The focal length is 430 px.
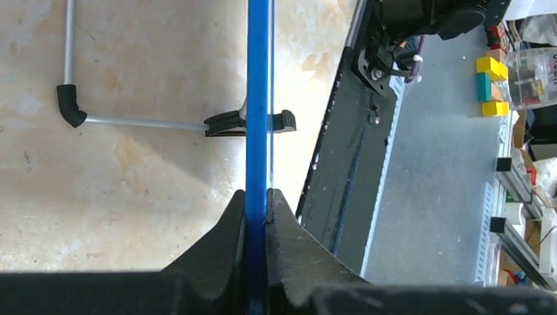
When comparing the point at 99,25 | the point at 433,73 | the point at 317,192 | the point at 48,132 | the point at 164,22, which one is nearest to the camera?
the point at 48,132

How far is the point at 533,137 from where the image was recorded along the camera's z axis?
14.203ft

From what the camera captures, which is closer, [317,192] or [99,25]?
[99,25]

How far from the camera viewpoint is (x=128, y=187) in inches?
10.87

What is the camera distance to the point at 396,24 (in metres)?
0.49

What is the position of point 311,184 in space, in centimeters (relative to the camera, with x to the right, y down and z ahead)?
(3.2, 2.6, 41.8)

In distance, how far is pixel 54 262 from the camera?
240mm

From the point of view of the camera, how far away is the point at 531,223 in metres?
1.00

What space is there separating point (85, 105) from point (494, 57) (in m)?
0.80

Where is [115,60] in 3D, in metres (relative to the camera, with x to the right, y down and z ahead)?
(-0.107, -0.064, 0.271)

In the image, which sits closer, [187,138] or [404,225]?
[187,138]

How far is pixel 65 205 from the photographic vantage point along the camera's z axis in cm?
24.5

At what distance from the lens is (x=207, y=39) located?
32.8 centimetres

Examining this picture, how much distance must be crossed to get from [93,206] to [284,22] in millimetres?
245

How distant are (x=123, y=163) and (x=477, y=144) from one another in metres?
0.68

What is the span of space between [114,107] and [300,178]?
196 millimetres

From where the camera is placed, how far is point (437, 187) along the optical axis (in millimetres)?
641

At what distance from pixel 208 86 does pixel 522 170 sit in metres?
0.79

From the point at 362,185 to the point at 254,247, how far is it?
40.3 cm

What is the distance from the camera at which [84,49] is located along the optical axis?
0.26 metres

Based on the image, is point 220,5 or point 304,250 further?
point 220,5

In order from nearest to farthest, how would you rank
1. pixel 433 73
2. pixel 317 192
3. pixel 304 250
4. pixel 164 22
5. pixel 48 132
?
pixel 304 250 < pixel 48 132 < pixel 164 22 < pixel 317 192 < pixel 433 73

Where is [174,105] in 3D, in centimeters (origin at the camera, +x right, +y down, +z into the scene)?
(-7.6, -3.8, 30.4)
